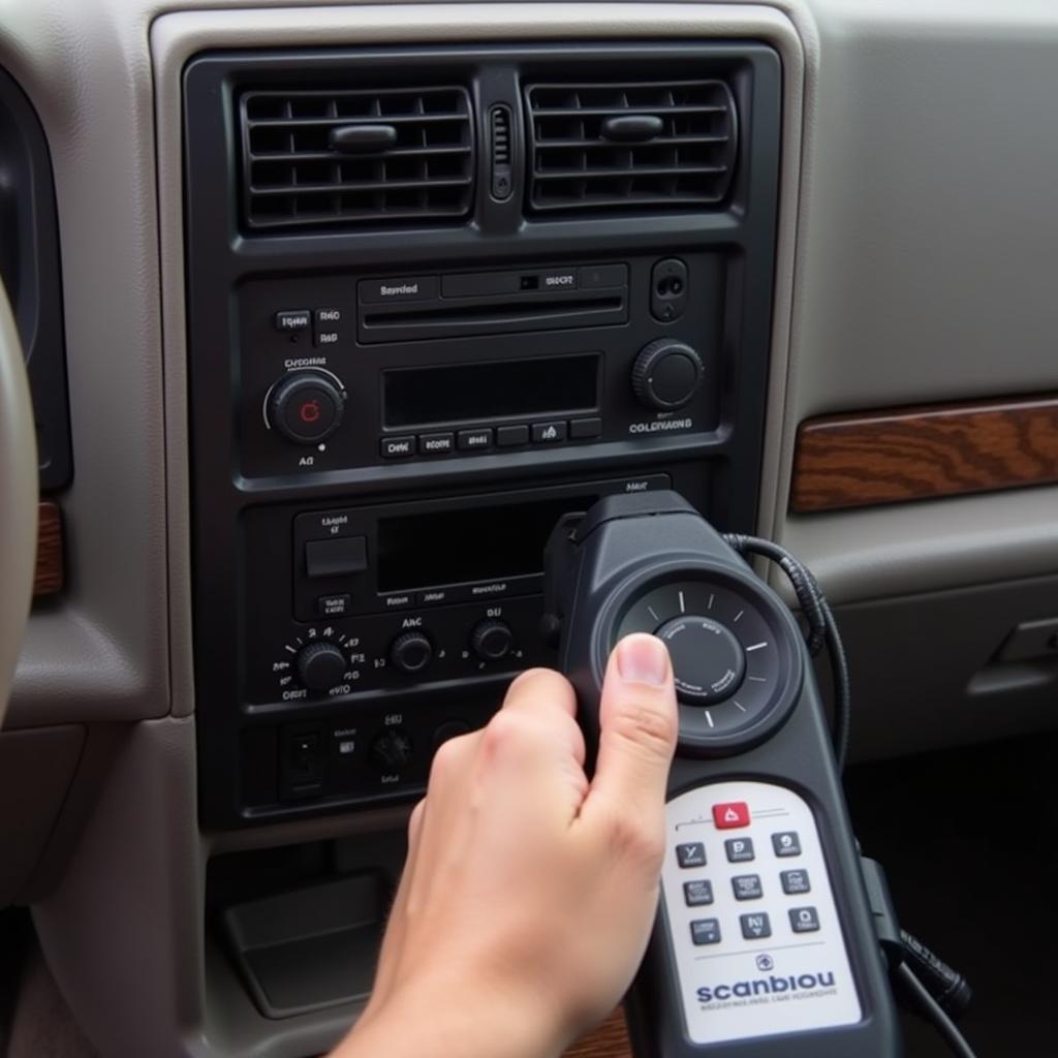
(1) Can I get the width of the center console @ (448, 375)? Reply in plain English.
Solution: Maybe 9.7 inches.
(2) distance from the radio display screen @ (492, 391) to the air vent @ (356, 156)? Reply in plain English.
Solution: roughly 4.5 inches
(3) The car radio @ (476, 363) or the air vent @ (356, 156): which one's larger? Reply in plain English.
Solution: Looks like the car radio.
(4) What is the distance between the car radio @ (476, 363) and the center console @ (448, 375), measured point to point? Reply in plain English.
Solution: It comes to 0.5 inches.
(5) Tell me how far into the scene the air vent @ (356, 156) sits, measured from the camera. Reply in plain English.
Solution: About 38.4 inches.
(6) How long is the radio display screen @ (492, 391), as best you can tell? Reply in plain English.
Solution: I make the radio display screen @ (492, 391) about 3.3 inches.
